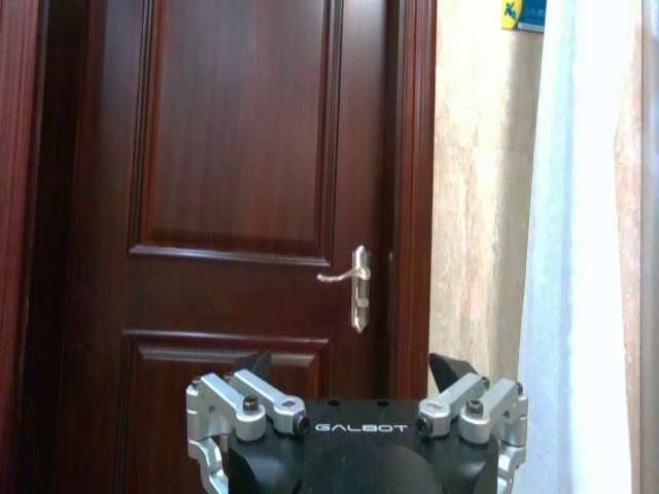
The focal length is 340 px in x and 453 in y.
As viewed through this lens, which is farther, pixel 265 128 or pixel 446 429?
pixel 265 128

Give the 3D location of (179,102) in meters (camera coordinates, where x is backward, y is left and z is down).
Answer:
(-0.749, 0.351, -0.254)

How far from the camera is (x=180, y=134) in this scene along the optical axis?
74.7 cm

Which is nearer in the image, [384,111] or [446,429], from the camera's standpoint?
[446,429]

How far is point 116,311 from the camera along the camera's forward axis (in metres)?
0.713

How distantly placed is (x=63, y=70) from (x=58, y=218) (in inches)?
8.87

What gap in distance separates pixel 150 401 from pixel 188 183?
1.195ft

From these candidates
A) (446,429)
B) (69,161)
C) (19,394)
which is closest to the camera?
(446,429)

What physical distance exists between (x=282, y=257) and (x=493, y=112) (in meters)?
0.527

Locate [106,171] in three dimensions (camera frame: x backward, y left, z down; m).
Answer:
(-0.723, 0.499, -0.132)

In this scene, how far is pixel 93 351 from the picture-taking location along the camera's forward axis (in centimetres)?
70.5

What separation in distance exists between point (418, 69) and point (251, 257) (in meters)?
0.473

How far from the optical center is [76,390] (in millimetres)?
698

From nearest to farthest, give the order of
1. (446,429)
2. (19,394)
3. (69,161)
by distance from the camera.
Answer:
(446,429) → (19,394) → (69,161)

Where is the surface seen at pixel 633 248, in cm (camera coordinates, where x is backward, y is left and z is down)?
(-75.2, -67.3, -0.6)

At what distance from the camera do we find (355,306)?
76.6cm

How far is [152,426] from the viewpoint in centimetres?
71.2

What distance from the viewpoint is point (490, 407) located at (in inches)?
5.27

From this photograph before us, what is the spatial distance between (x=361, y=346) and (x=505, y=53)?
23.27 inches

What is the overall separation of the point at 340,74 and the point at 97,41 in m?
0.540

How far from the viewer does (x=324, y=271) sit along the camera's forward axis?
77.2 centimetres

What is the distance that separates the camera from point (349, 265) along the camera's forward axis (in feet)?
2.551
